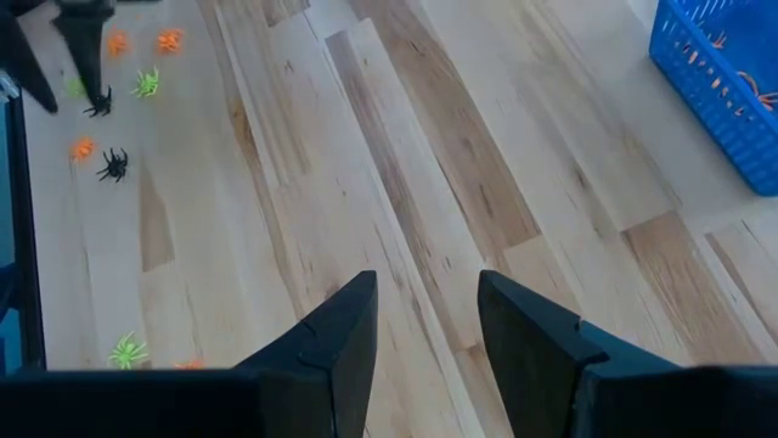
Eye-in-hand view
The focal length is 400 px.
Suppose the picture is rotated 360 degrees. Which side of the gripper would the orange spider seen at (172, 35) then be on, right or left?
Left
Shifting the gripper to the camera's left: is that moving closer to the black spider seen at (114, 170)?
Yes
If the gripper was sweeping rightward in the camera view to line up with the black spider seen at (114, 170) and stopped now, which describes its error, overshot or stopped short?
Overshot
